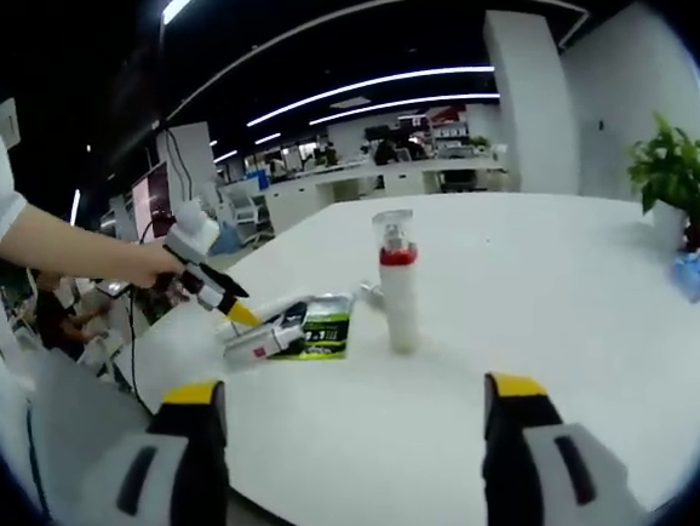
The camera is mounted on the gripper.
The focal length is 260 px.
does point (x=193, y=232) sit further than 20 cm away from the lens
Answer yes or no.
Yes
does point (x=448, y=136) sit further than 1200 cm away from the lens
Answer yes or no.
No
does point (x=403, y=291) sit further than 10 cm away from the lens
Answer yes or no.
Yes
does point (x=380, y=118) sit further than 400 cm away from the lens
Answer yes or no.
Yes
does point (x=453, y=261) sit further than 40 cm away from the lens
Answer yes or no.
Yes
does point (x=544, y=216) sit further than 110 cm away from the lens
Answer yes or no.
No
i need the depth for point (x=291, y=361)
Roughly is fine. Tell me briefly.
Roughly 32 cm from the viewpoint.
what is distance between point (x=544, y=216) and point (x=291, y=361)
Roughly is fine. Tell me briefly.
I'd say 79 cm.
